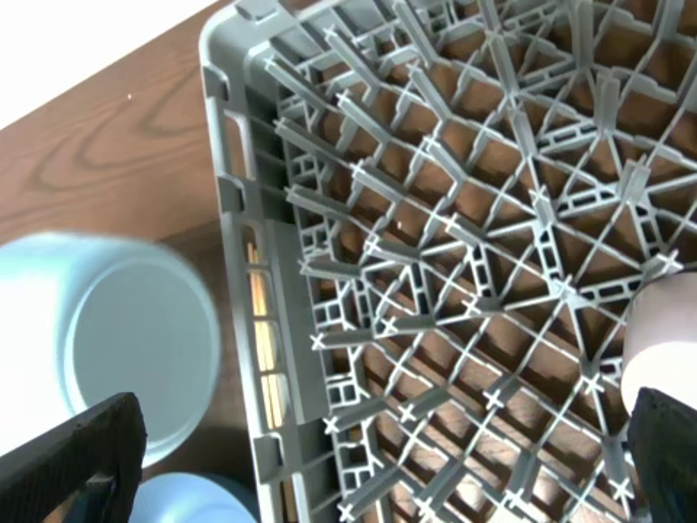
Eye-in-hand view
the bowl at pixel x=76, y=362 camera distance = 178 millimetres
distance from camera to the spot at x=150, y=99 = 551 millimetres
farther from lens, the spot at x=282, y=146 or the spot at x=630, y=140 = the spot at x=282, y=146
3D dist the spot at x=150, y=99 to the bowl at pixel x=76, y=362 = 451 millimetres
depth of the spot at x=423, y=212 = 375 millimetres
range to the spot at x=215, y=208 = 488 millimetres
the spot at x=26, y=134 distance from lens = 652 millimetres
